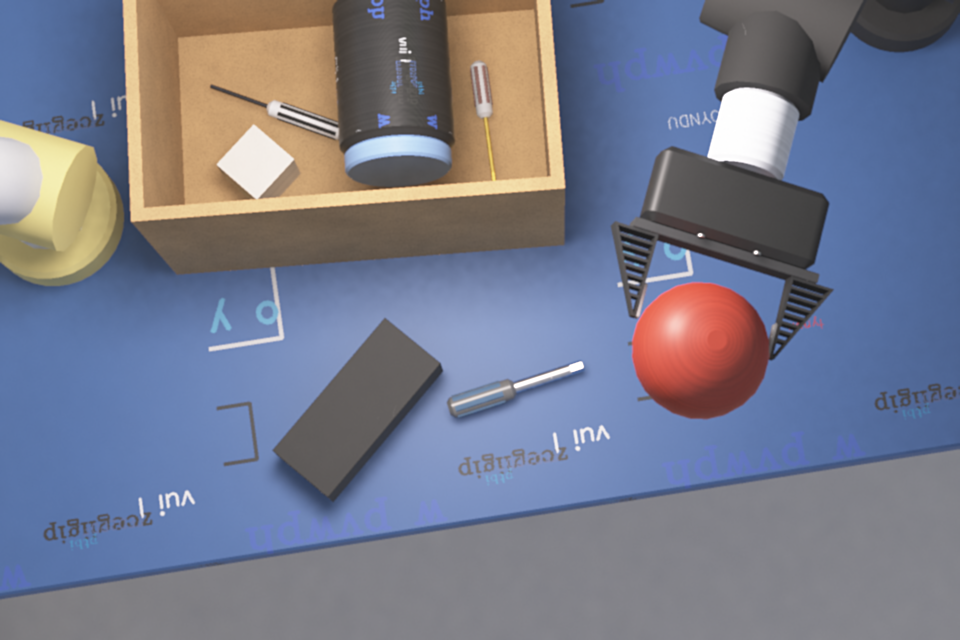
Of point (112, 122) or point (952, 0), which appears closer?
point (952, 0)

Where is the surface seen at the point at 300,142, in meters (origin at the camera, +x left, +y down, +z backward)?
(0.140, -0.138, -1.565)

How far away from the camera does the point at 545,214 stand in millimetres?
1445

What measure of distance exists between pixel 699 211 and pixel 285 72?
0.529 meters

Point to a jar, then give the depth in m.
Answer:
(393,90), 1.416 m

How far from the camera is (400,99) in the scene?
141.5cm

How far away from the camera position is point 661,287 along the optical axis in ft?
5.034

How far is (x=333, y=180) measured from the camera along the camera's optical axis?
1558 mm

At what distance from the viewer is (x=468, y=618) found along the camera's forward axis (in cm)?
236.5

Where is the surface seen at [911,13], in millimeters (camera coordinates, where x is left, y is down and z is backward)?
(-330, -234, -1533)

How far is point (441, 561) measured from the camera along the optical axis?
2.380m

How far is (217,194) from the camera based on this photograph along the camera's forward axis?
1.559 m

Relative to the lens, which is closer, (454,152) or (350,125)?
(350,125)

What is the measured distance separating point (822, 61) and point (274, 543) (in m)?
0.585

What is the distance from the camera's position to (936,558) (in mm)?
2358

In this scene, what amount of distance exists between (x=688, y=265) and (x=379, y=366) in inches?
9.86

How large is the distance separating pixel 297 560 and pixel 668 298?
1336 millimetres
